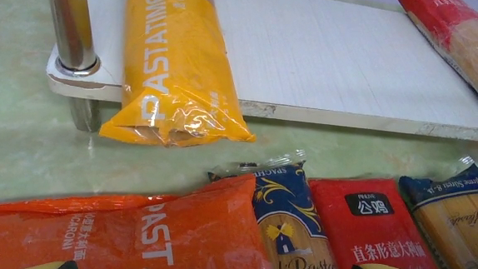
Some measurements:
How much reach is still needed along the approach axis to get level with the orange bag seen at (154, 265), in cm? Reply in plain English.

The approach depth from the fingertips to the orange bag seen at (154, 265) is about 4.9 cm.

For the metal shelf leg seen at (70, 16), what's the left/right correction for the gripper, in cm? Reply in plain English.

The side offset from the fingertips to the metal shelf leg seen at (70, 16) works out to 9.1 cm left.

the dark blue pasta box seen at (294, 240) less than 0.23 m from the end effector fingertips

yes

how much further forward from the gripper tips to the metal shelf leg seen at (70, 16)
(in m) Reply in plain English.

Moving straight along its axis, the tool tip reaches the level of the metal shelf leg seen at (70, 16) after 0.147 m.

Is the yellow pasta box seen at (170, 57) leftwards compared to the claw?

yes

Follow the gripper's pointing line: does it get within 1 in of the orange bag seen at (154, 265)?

no

